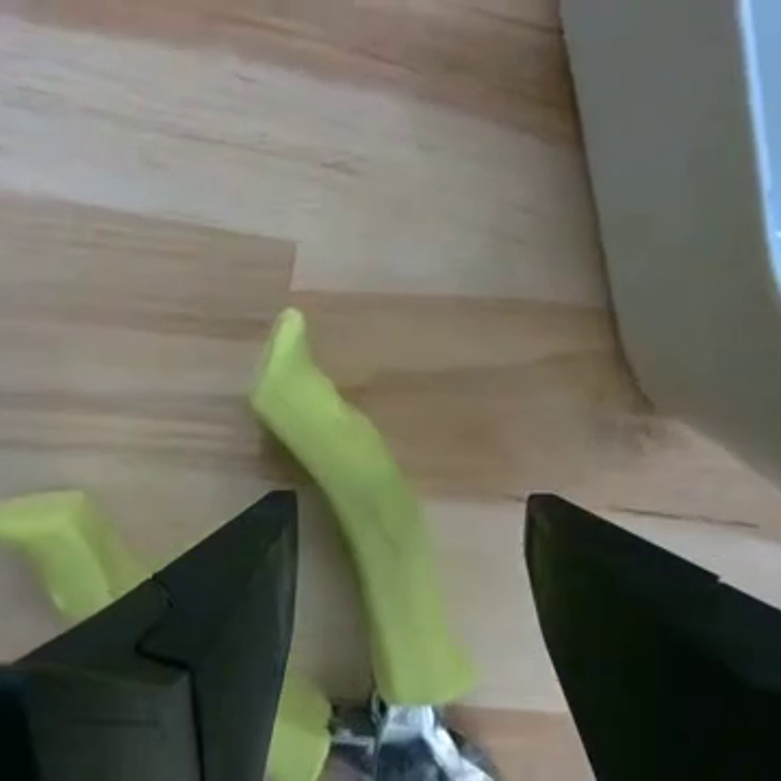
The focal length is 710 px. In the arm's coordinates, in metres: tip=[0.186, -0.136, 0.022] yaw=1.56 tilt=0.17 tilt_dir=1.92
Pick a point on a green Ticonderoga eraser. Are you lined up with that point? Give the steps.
Green Ticonderoga eraser: pixel (421, 662)
Going straight down, the gripper lands at: (389, 475)
Gap right in the image ~ 0.005 m
Gap up in the image ~ -0.036 m
Image right, in the arm's axes = (cos(yaw), sin(yaw)) = (cos(1.56), sin(1.56)) = (0.011, 1.000)
Image up, in the arm's axes = (-sin(yaw), cos(yaw)) = (-1.000, 0.011)
Move = gap right * image right + gap up * image up = 0.005 * (0.011, 1.000) + (-0.036) * (-1.000, 0.011) = (0.036, 0.005) m
Target = tip + move = (0.186, -0.136) + (0.036, 0.005) = (0.222, -0.131) m
Length of the move = sqrt(0.036**2 + 0.005**2) = 0.036 m
Lined up (within 0.02 m)? 0.036 >= 0.02, so no
